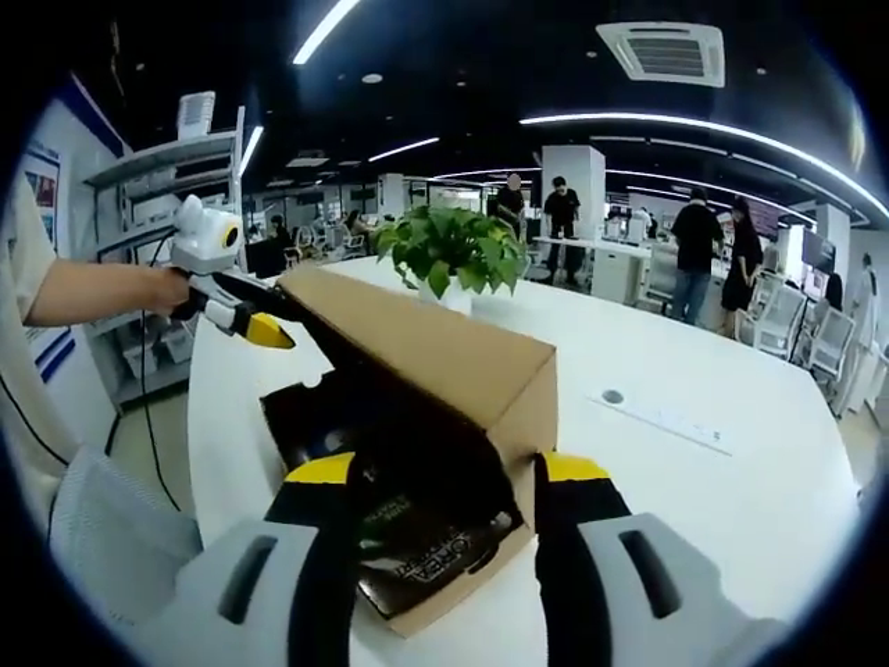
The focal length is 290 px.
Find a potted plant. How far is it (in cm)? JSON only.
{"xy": [449, 253], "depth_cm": 63.6}
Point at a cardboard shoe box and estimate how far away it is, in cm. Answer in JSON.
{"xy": [461, 493], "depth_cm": 20.7}
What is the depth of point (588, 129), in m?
3.645
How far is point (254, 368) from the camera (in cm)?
52.9
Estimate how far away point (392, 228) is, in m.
0.679
